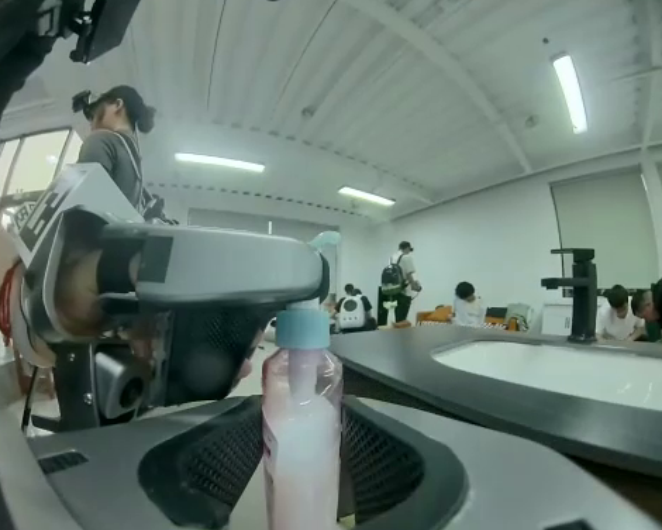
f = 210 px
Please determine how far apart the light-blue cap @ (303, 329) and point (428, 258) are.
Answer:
Roughly 15.3 feet in a straight line.
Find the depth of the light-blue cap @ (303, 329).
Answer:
Roughly 0.3 feet.
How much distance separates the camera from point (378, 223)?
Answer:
Close to 18.1 feet.
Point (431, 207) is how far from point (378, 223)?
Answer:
Estimated: 4.9 feet.
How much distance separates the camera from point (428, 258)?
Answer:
It's 14.1 feet away.
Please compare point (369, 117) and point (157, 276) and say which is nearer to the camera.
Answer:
Point (157, 276).
